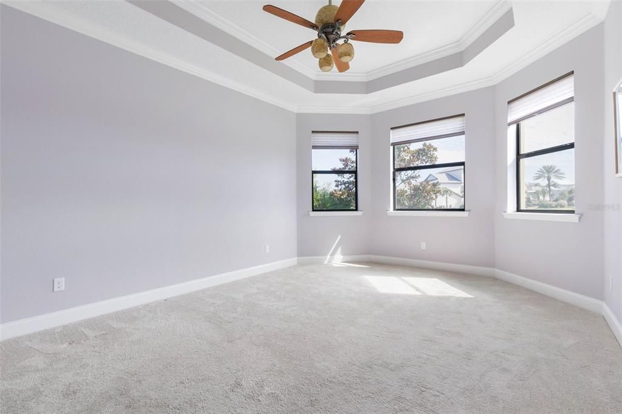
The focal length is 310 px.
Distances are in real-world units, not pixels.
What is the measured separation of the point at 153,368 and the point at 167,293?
1529mm

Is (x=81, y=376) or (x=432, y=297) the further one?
(x=432, y=297)

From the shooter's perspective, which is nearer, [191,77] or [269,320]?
[269,320]

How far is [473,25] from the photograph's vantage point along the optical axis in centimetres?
329

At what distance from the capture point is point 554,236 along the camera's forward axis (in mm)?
3145

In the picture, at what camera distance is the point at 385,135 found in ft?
16.5

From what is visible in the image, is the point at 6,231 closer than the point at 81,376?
No

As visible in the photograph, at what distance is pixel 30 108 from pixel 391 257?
4642 millimetres

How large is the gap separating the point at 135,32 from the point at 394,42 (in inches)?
92.2

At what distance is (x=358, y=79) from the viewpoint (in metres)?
4.52

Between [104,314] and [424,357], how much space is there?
2707mm

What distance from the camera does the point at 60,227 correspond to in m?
2.57

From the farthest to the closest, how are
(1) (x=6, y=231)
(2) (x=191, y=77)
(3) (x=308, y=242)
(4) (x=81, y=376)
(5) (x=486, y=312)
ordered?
1. (3) (x=308, y=242)
2. (2) (x=191, y=77)
3. (5) (x=486, y=312)
4. (1) (x=6, y=231)
5. (4) (x=81, y=376)

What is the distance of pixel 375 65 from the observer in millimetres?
4203

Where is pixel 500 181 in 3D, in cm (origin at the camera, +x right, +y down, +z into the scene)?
(240, -33, 391)

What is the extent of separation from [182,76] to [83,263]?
2.17m

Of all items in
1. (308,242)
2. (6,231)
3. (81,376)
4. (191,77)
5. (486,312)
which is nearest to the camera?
(81,376)

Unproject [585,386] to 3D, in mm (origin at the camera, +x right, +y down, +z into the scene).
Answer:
(1469, 965, 1660)

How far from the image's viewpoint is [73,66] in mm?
2648

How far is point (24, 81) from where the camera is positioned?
240 centimetres

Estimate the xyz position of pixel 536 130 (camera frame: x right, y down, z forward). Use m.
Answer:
(2.53, -0.86, 3.49)

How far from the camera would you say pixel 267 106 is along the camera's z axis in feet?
15.0

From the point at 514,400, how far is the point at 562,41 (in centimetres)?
329
